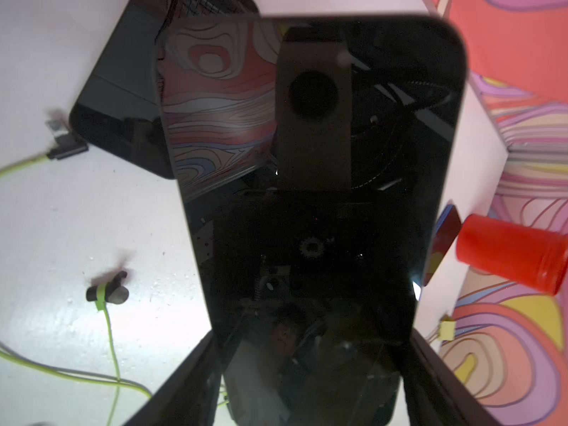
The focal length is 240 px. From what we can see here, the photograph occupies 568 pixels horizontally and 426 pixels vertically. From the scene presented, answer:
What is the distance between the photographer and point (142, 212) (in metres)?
0.195

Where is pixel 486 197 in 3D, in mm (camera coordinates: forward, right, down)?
(501, 464, -33)

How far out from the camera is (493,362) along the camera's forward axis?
491 millimetres

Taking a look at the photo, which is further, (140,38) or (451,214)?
(451,214)

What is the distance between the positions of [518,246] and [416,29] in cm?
52.5

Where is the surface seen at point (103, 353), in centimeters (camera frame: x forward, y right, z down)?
(20.4, -14.1, 10.4)

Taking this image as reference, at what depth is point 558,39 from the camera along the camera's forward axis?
11.48 inches

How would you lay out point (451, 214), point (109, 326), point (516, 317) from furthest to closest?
point (516, 317)
point (451, 214)
point (109, 326)

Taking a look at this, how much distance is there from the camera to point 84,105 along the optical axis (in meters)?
0.163

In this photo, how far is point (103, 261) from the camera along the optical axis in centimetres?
19.0

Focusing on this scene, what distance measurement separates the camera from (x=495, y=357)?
49.0 cm

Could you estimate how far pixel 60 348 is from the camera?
19.0cm

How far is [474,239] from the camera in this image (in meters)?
0.441

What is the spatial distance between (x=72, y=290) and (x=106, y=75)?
0.142 meters

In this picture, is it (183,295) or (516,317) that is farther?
(516,317)

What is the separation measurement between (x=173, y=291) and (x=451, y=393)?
0.213 m

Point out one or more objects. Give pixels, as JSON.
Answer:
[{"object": "phone", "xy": [315, 165]}]

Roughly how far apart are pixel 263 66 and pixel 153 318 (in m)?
0.224
